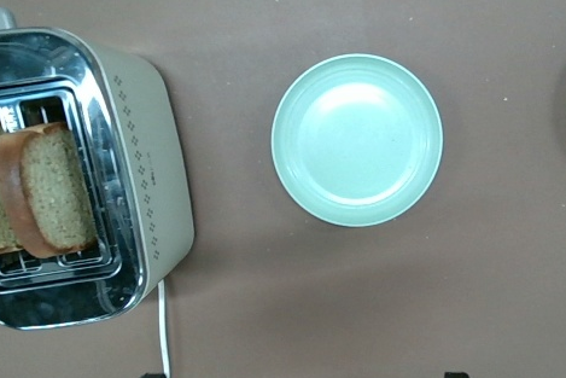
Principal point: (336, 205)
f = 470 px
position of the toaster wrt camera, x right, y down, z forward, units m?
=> (-0.174, -0.032, 0.427)
